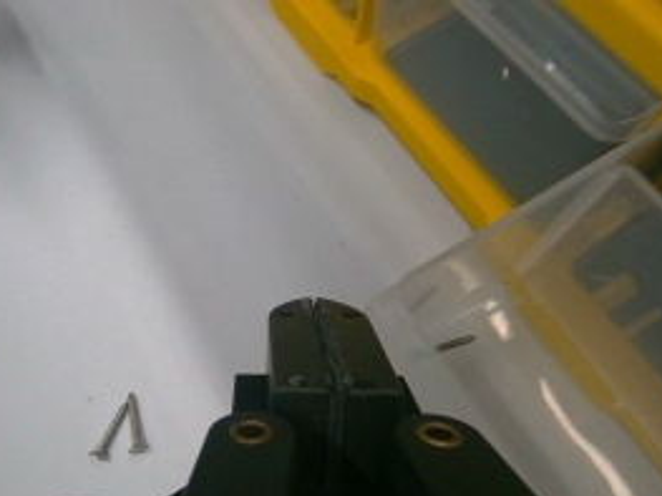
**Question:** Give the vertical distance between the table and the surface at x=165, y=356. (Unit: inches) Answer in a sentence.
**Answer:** It's 0.0 in up.

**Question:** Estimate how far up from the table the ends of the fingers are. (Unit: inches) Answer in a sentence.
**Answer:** I'd estimate 4.4 in.

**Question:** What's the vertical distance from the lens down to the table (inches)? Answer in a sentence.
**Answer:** The camera is at 8.7 in.

